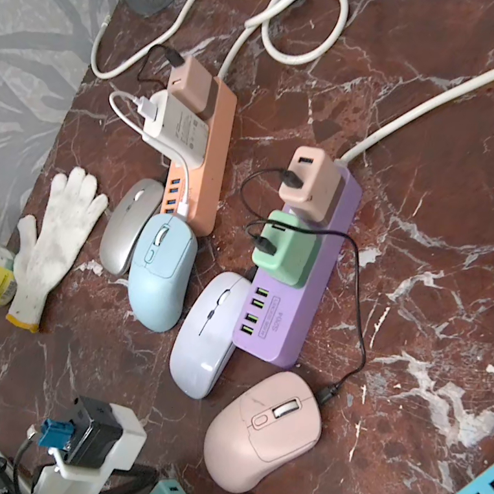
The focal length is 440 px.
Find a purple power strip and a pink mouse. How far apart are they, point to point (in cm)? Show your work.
Purple power strip: pixel (283, 308), depth ≈ 34.6 cm
Pink mouse: pixel (265, 429), depth ≈ 32.3 cm
Gap across the image ≈ 8.3 cm
Depth gap = 34.6 − 32.3 = 2.3 cm
Straight-line distance = √(gap across the image² + depth gap²) = √(8.3² + 2.3²) = 8.6 cm
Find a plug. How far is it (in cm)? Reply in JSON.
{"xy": [313, 197], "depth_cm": 31.5}
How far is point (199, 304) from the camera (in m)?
0.402
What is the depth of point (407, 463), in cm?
29.7
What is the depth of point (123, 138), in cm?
58.0
